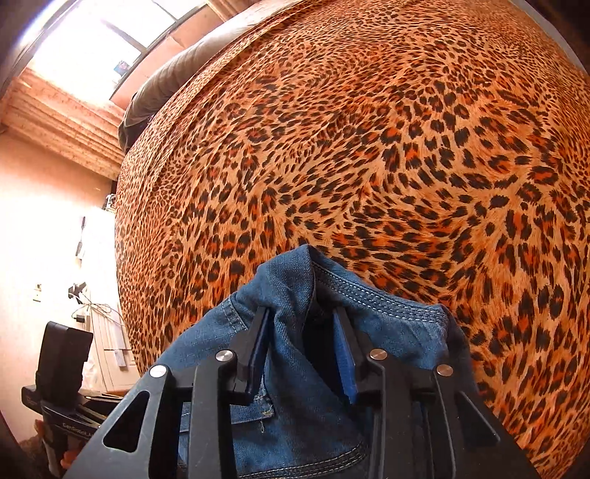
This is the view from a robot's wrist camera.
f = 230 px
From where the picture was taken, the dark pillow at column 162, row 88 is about 17.8 in away.
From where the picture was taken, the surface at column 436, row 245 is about 4.6 in away.
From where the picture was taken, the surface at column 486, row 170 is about 4.2 in away.
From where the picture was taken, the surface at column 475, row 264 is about 4.1 in away.
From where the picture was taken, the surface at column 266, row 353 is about 3.8 in away.
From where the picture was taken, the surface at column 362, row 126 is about 6.3 in away.
